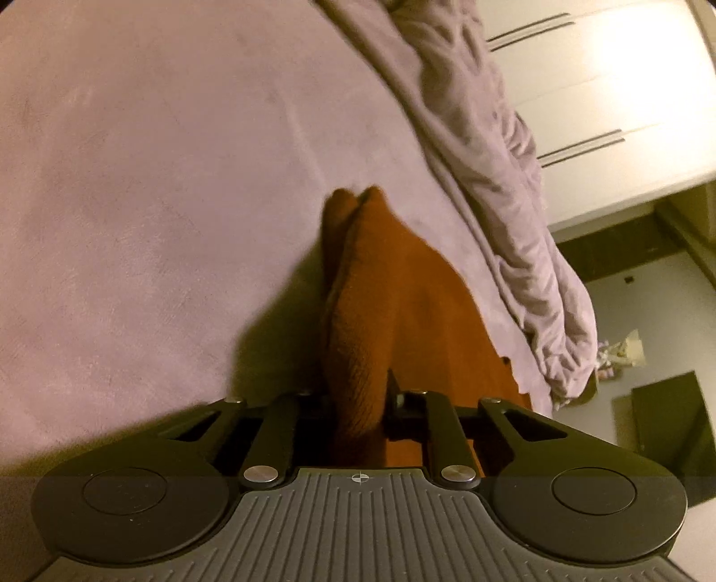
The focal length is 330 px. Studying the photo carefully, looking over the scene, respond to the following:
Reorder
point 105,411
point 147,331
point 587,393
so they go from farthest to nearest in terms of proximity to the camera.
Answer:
point 587,393 > point 147,331 > point 105,411

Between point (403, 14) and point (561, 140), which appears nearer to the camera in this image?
point (403, 14)

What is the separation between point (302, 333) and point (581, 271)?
3770mm

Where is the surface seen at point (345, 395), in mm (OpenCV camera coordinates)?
(-5, 32, 105)

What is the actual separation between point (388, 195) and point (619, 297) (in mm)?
3224

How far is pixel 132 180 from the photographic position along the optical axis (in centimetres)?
10.6

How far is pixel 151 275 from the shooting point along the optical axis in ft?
0.349

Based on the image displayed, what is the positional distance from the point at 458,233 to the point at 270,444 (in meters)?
0.420

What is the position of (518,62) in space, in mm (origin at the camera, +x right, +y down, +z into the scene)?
(950, -1389, 1468)

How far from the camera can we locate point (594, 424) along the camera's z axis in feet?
5.796

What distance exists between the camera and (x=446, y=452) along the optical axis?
0.068 metres

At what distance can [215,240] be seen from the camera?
13.5 cm

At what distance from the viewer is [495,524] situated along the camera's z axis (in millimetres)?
45

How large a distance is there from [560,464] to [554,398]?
3.147ft

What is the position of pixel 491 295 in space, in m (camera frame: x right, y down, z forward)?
(0.206, -0.001, 0.497)

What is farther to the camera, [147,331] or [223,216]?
[223,216]

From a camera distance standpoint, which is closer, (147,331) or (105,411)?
(105,411)

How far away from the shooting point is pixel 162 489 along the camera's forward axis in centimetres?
5.0

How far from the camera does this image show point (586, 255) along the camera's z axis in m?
3.158

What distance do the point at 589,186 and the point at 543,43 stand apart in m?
0.973

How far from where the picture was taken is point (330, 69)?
28.3cm

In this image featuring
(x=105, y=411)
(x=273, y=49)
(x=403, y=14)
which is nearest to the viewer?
(x=105, y=411)

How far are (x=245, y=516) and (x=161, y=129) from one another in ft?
0.504
